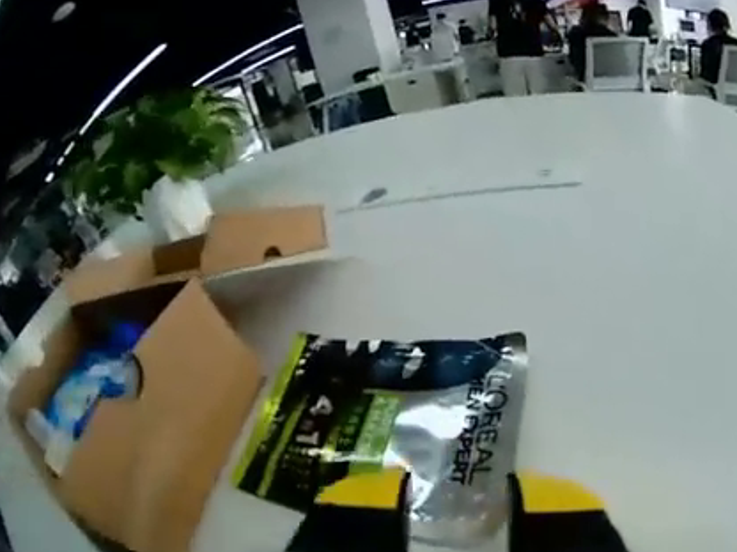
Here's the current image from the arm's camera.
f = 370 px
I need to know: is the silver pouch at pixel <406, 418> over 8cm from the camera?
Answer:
Yes.
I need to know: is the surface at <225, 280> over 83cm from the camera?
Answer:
No.
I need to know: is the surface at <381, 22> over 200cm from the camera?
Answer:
Yes.
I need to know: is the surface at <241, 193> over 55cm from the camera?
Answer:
Yes.
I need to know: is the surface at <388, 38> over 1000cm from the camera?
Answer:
No.
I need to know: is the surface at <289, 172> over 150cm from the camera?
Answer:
No.
